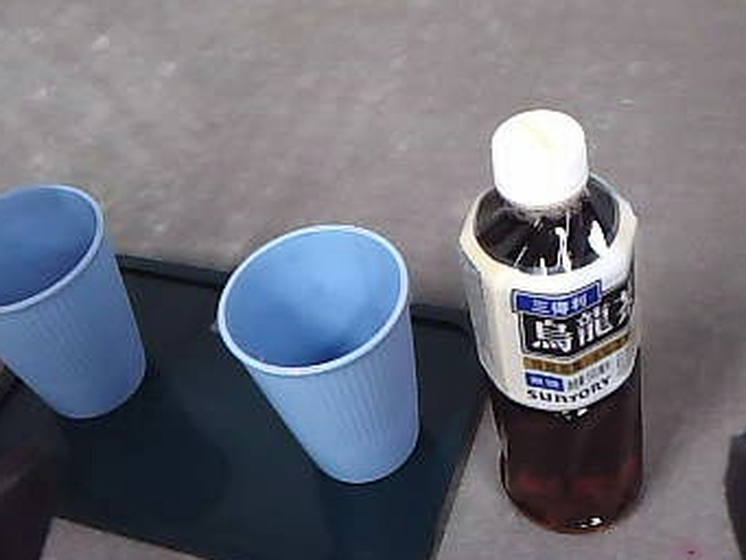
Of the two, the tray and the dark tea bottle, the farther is the tray.
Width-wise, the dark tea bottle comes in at 0.06m.
